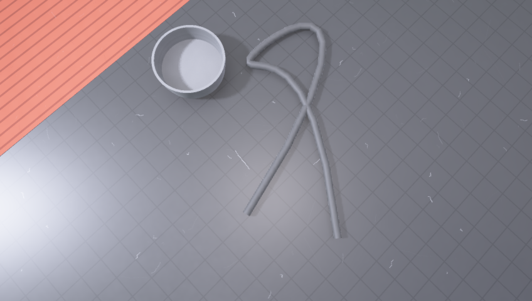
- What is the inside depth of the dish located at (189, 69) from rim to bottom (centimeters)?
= 1.7
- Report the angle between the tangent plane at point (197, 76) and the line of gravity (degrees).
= 90
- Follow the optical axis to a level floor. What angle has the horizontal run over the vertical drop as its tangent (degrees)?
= 11
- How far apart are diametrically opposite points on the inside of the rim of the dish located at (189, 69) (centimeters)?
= 6.0
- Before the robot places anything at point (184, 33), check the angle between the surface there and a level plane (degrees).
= 84
